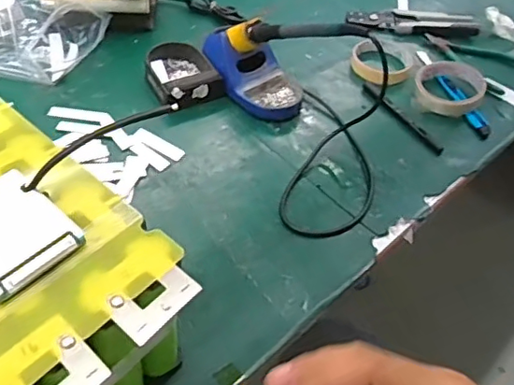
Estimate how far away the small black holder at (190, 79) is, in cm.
70.0
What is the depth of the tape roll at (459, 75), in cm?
72.9
